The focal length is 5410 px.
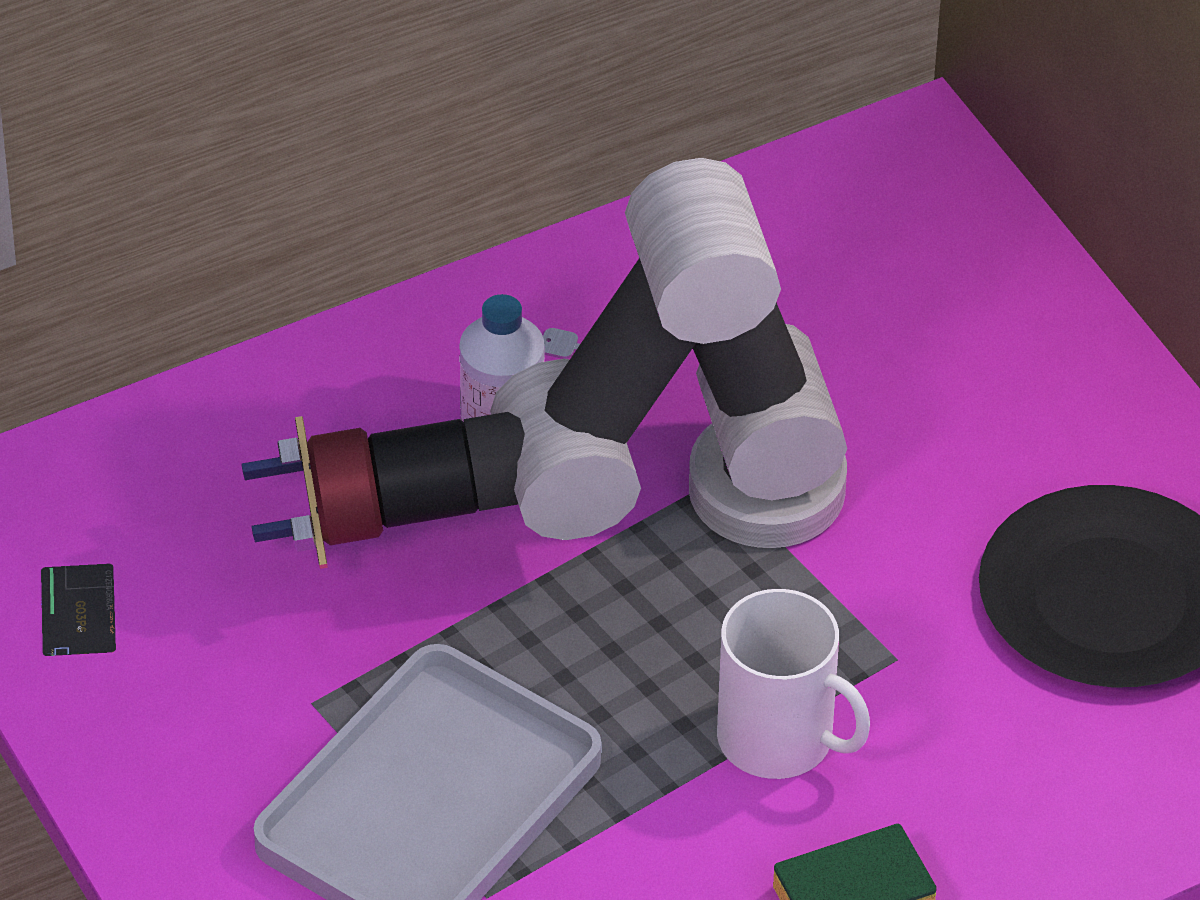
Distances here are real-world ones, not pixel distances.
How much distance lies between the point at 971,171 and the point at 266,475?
69.2 cm

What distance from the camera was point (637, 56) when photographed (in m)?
5.570

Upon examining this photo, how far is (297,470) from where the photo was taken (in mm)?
3992

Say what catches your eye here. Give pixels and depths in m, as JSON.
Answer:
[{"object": "card", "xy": [78, 609], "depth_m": 4.024}, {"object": "tray", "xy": [429, 786], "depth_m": 3.913}]

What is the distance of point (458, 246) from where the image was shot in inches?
212.06

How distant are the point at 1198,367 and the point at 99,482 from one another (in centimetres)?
85.0

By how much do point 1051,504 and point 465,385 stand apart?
45.2 cm

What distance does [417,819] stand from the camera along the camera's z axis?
12.771ft

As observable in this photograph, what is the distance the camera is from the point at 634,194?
3899 millimetres

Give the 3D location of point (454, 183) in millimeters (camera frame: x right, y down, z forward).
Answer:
(-147, -268, 5445)

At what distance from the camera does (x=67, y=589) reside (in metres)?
4.037

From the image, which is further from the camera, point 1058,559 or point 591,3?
point 591,3

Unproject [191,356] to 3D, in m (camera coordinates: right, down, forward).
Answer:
(-0.399, -0.091, 5.283)

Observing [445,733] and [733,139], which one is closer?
[445,733]

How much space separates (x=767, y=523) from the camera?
404.7 cm

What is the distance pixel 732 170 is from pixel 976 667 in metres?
0.417

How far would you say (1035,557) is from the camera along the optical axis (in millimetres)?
4061
